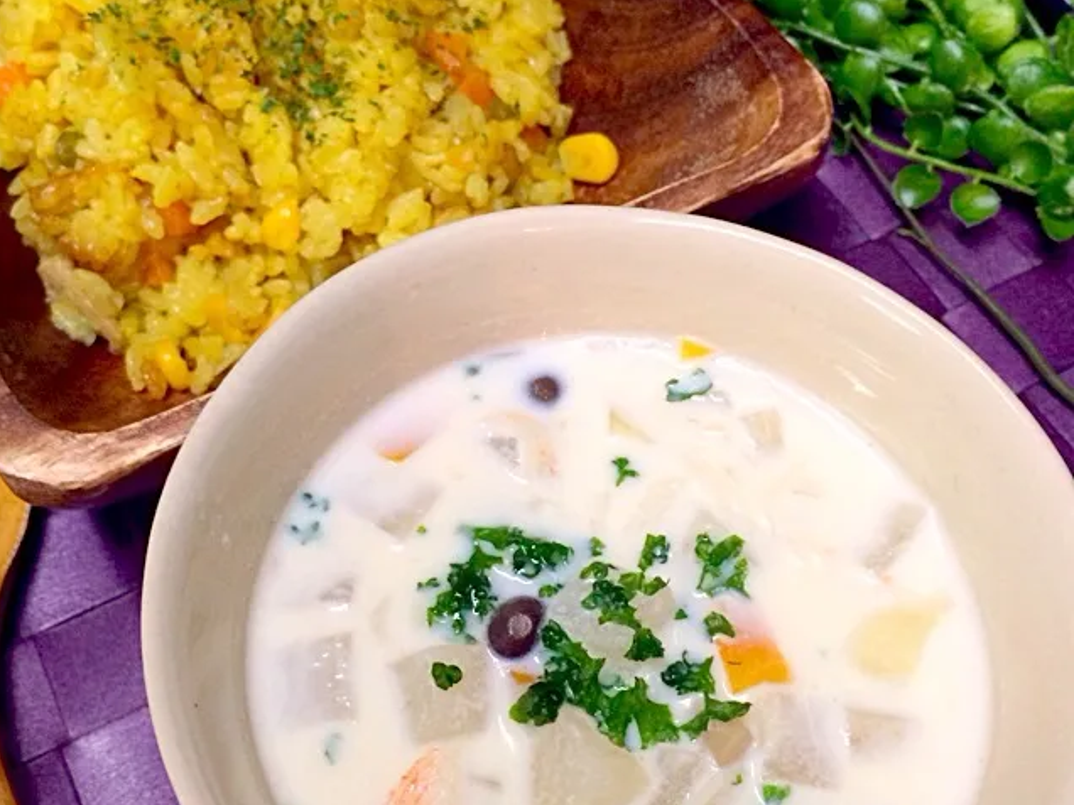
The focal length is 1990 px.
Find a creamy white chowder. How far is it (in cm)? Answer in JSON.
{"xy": [620, 682], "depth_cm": 29.4}
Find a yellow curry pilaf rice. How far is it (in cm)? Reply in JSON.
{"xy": [254, 105], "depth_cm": 36.7}
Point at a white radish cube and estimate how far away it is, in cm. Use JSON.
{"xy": [578, 777], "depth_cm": 28.4}
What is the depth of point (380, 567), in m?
0.30
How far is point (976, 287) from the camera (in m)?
0.38
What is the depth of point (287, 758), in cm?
28.6
